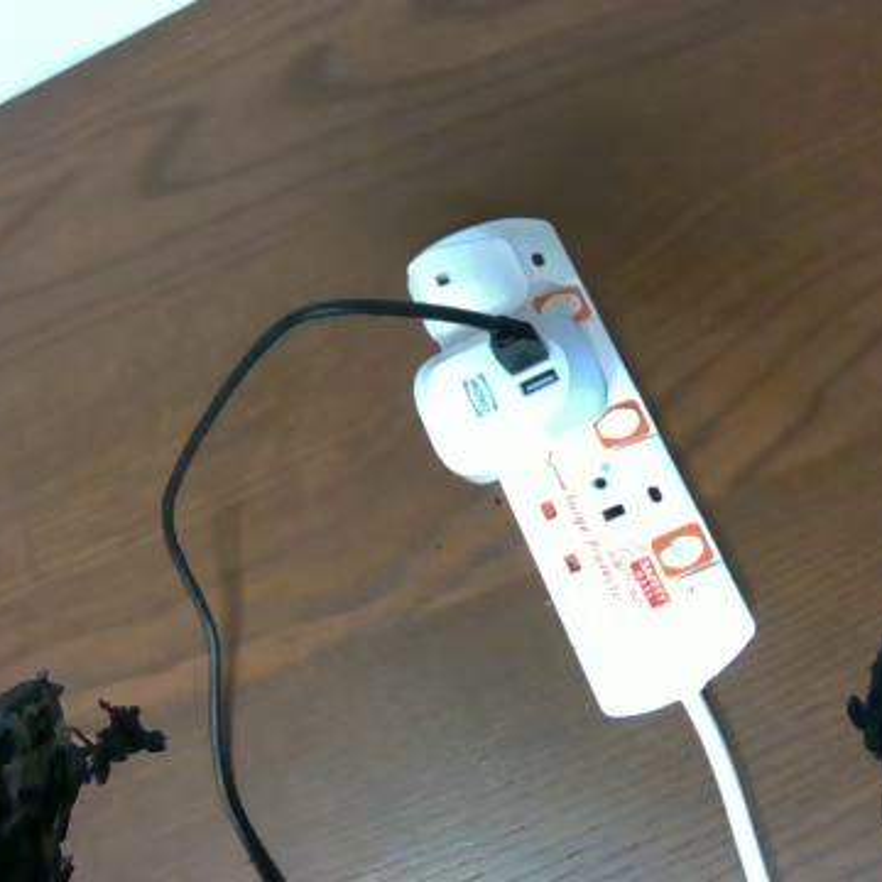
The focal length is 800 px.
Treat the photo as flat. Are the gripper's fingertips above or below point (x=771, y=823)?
Above.
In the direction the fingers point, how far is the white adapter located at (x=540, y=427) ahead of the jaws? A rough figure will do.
Approx. 8 inches.
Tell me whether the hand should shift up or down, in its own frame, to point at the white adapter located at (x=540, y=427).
Down.
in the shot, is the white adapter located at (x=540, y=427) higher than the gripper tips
Yes.
